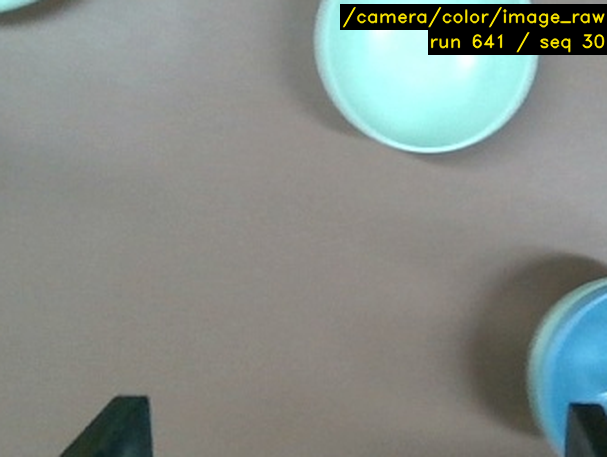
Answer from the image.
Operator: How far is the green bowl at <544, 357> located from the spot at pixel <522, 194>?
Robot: about 4.6in
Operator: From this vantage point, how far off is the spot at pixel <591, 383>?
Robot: about 19.1in
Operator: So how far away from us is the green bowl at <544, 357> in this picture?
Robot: about 17.4in
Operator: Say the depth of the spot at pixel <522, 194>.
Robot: about 19.2in
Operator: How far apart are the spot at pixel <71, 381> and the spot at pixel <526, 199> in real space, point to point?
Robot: about 13.4in
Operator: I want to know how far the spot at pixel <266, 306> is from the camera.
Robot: about 19.9in
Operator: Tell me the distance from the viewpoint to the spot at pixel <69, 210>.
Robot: about 19.7in
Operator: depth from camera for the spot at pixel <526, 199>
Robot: about 19.2in
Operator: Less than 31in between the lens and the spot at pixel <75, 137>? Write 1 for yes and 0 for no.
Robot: 1
